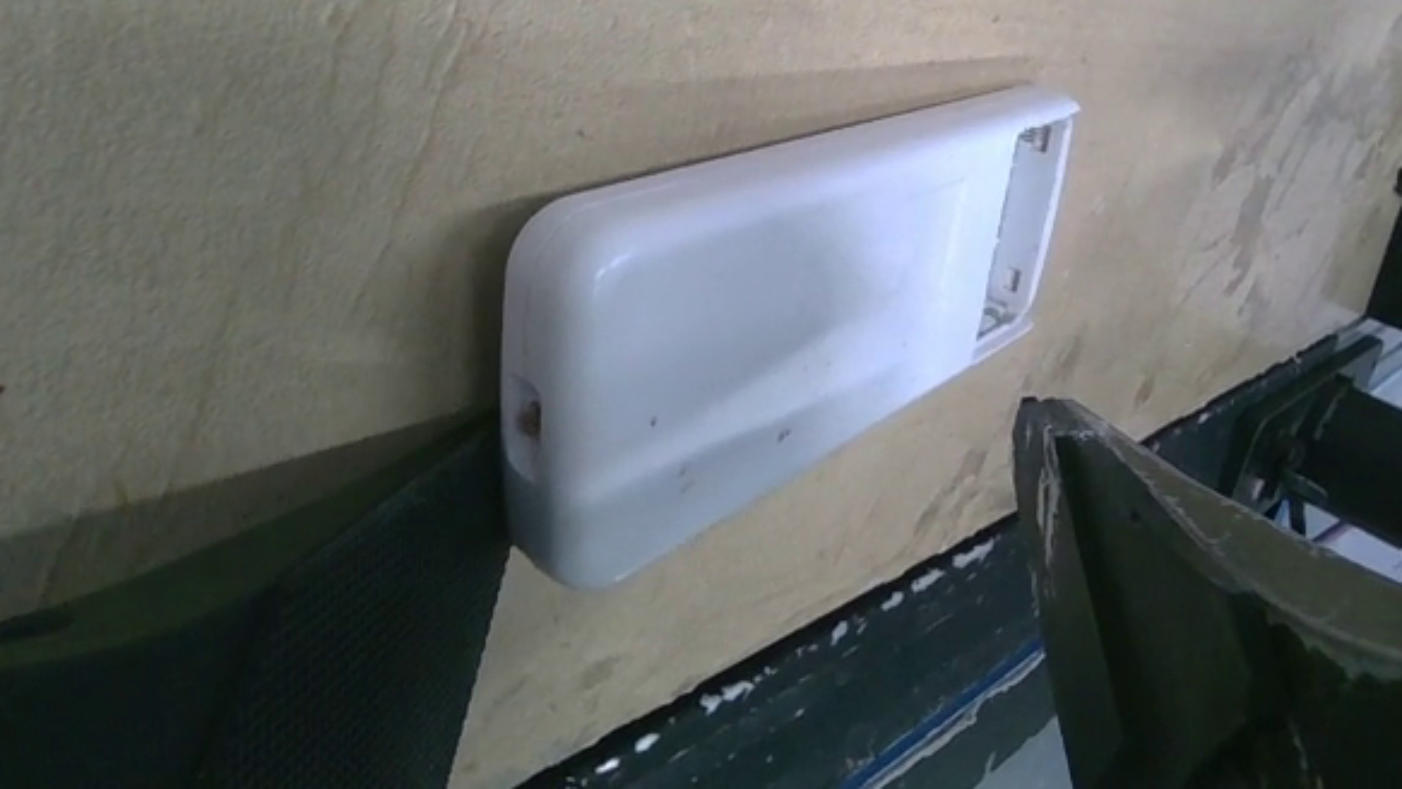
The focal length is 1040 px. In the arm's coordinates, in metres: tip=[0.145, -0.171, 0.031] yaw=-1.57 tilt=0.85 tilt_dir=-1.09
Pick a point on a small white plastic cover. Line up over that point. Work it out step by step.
Small white plastic cover: pixel (758, 289)
Where the gripper would land: (754, 398)
Error right in the picture ≈ 0.001 m
Error up in the picture ≈ 0.018 m
Picture right, in the arm's axes = (cos(yaw), sin(yaw)) = (cos(-1.57), sin(-1.57)) = (0.001, -1.000)
Picture up, in the arm's axes = (-sin(yaw), cos(yaw)) = (1.000, 0.001)
Move = error right * picture right + error up * picture up = 0.001 * (0.001, -1.000) + 0.018 * (1.000, 0.001) = (0.018, -0.001) m
Goal = tip + move = (0.145, -0.171) + (0.018, -0.001) = (0.163, -0.172) m
Distance to move = sqrt(0.018^2 + (-0.001)^2) = 0.018 m
Lined up to begin with (within 0.02 m)? 0.018 < 0.02, so yes
